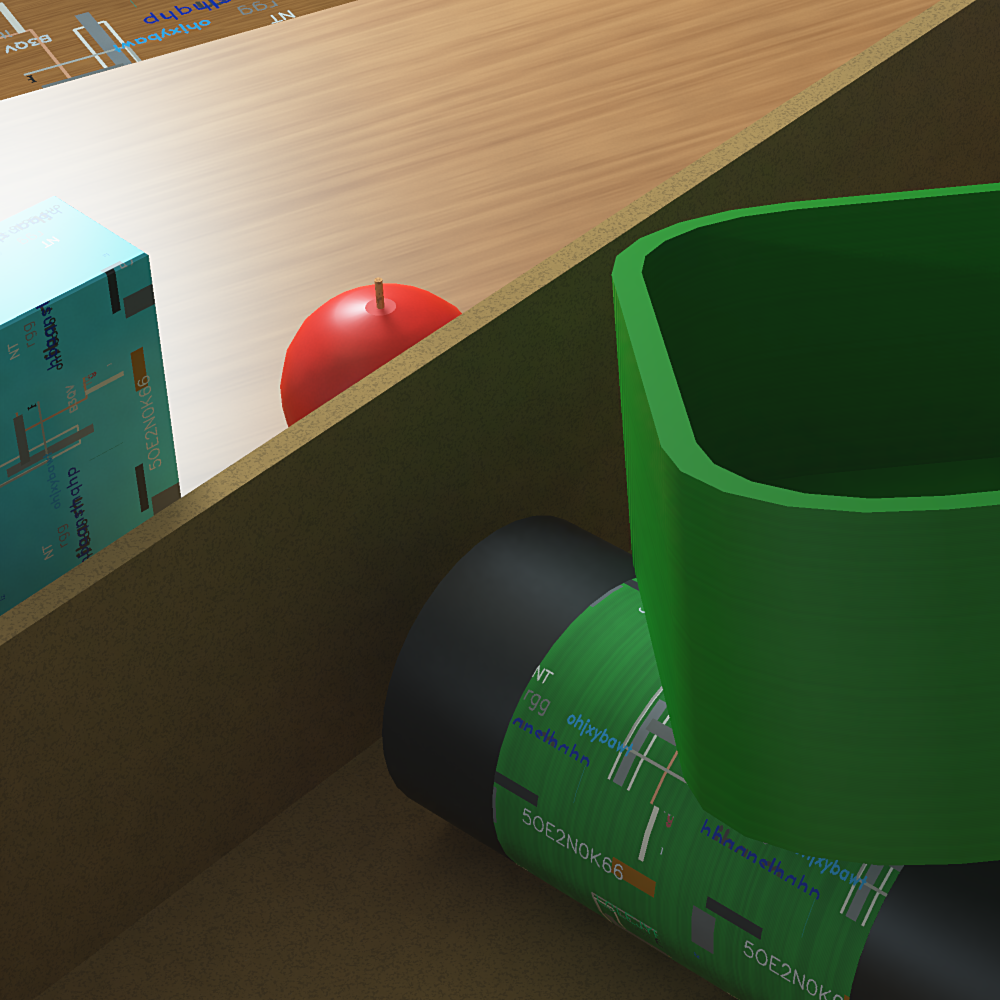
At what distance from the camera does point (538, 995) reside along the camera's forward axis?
0.81 m

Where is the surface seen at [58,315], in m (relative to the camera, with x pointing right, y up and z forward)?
(-0.112, 0.047, 0.781)

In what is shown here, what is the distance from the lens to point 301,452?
2.667 ft

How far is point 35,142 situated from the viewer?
3.842ft

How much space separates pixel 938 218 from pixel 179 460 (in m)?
0.29

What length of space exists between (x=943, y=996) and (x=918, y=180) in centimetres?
35.9

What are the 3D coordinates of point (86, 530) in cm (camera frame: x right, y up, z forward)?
(-11.0, -0.8, 82.2)

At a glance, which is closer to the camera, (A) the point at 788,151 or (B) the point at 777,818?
(B) the point at 777,818

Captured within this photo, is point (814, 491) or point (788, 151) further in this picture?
point (788, 151)

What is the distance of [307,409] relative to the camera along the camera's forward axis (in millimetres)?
961

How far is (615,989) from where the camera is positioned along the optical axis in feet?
2.67

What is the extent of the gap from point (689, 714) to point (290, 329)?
0.41 metres

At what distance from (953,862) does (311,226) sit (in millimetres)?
524

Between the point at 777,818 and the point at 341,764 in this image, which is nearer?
the point at 777,818

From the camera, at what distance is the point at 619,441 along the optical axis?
928 millimetres

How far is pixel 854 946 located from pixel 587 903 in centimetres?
9.3

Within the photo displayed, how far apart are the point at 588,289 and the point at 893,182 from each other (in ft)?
0.50

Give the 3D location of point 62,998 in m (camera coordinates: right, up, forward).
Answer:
(-0.116, -0.132, 0.819)

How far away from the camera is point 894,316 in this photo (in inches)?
33.51

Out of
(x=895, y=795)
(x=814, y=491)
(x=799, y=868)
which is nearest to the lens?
(x=895, y=795)

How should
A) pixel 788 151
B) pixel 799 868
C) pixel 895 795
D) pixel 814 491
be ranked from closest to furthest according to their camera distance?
pixel 895 795
pixel 799 868
pixel 814 491
pixel 788 151

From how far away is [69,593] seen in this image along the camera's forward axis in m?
0.77

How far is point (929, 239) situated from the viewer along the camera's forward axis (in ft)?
2.77
